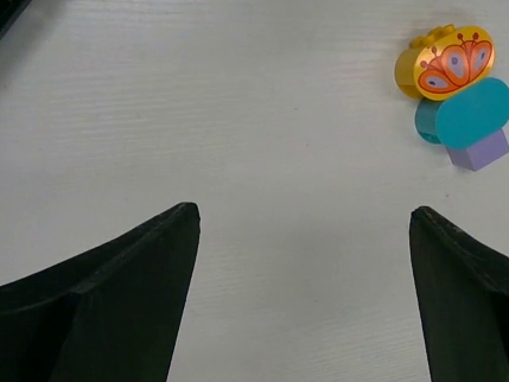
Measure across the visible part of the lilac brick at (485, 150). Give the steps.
Physical size ~ 4.0 cm
Edge pixels: (453, 162), (506, 143)
Size in pixels = sqrt((506 - 453)**2 + (162 - 143)**2) = 56 px
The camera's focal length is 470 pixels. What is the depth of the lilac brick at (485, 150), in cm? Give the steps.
Depth = focal length * physical size / size in pixels = 470 * 4.0 / 56 = 33.6 cm
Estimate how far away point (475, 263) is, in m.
0.095
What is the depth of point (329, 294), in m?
0.346
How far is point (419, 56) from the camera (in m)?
0.301
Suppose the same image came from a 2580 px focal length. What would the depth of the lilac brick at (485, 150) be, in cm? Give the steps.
Depth = focal length * physical size / size in pixels = 2580 * 4.0 / 56 = 184.3 cm
